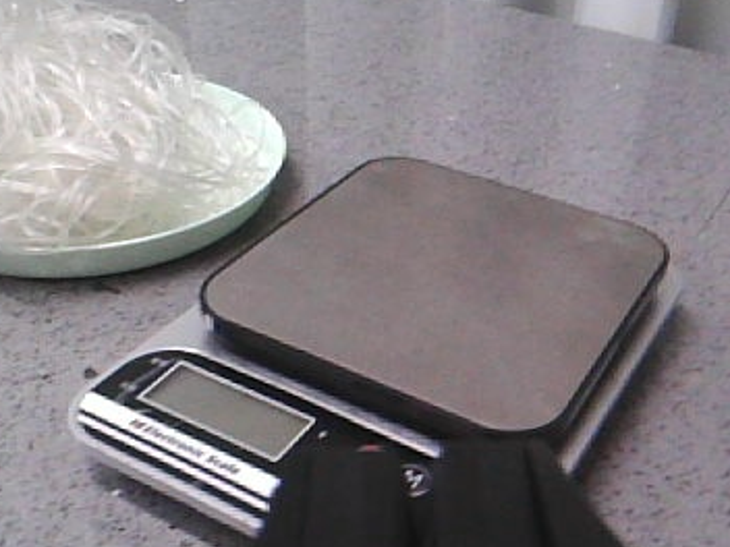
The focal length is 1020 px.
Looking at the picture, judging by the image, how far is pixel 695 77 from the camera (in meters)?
0.650

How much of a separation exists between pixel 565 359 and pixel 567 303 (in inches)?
1.30

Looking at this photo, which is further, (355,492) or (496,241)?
(496,241)

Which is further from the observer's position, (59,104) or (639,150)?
(639,150)

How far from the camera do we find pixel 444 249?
0.390m

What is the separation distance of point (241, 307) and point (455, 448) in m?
0.253

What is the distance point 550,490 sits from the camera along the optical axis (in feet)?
0.318

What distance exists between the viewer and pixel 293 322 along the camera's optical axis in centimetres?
34.9

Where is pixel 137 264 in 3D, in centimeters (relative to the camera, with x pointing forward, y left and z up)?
(42.3, 9.3, 0.4)

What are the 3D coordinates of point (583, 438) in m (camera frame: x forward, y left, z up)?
(0.326, -0.070, -0.053)

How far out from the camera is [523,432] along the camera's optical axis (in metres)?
0.309

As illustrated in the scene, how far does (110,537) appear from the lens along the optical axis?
31.4 cm

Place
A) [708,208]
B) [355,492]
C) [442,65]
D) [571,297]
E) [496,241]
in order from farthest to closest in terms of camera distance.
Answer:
[442,65] → [708,208] → [496,241] → [571,297] → [355,492]

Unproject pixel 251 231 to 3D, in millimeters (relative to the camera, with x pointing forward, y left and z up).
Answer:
(465, 51, 19)

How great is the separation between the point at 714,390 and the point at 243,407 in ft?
0.583

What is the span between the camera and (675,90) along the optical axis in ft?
2.071

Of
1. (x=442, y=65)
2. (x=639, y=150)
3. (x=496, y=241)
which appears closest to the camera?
(x=496, y=241)

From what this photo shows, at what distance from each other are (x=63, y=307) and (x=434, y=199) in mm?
155

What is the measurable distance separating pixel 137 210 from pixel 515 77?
11.82 inches

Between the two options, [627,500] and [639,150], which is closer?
[627,500]

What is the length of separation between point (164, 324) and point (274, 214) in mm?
96

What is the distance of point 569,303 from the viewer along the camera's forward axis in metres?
0.364

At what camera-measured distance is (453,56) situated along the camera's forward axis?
659 millimetres
